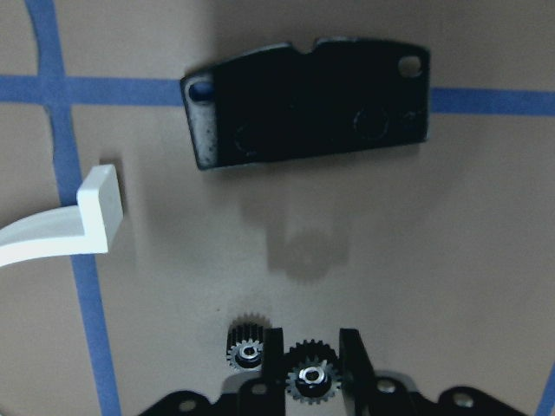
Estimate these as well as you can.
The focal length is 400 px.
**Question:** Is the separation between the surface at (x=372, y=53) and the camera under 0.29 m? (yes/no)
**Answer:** yes

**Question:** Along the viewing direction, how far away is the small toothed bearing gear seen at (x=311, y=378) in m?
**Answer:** 0.151 m

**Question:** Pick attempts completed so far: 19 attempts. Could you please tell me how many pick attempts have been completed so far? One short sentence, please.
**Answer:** So far, 19 pick attempts have been completed.

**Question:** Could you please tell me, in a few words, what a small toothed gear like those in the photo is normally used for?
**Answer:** Transmitting rotation in machines

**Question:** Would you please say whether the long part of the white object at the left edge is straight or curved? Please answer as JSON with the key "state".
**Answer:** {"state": "curved"}

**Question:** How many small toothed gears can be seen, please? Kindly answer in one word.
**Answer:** Two

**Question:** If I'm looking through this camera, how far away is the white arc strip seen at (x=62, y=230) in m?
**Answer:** 0.146 m

